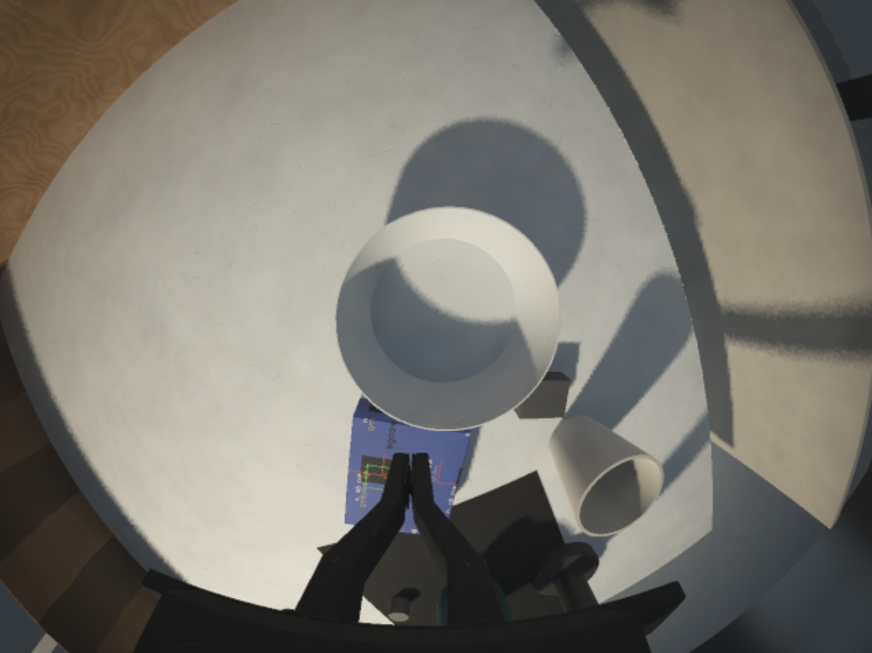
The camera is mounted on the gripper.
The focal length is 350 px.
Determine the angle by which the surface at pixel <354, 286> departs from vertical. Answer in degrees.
16
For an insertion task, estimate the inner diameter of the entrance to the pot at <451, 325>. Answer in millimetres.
151
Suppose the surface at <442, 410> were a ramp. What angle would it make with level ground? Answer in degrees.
74
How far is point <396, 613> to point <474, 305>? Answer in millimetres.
382
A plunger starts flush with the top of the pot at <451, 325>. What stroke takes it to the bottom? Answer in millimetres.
54
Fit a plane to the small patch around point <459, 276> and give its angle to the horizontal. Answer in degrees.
0
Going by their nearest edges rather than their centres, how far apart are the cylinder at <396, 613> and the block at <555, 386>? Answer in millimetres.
297
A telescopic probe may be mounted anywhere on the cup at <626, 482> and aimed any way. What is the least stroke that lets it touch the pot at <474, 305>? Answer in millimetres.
73
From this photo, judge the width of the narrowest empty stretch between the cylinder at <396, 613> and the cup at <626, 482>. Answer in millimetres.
263
